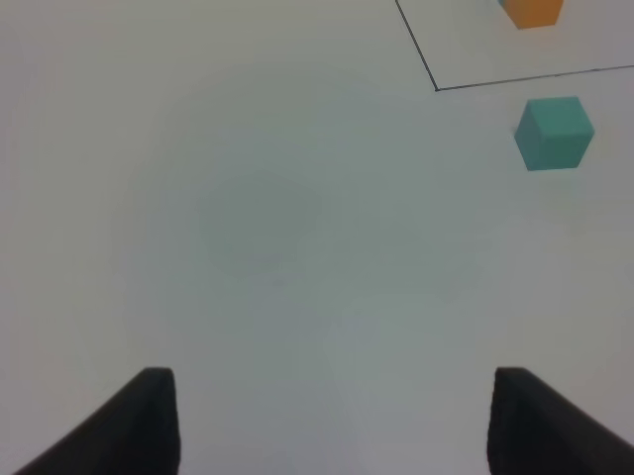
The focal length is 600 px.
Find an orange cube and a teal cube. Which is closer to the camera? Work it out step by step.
Orange cube: pixel (529, 19), depth ≈ 59.6 cm
Teal cube: pixel (556, 131), depth ≈ 46.0 cm
Compare the depths: 46.0 < 59.6
Answer: teal cube
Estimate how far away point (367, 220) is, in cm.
44.6
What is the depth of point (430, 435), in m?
0.347
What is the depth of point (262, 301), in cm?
40.0
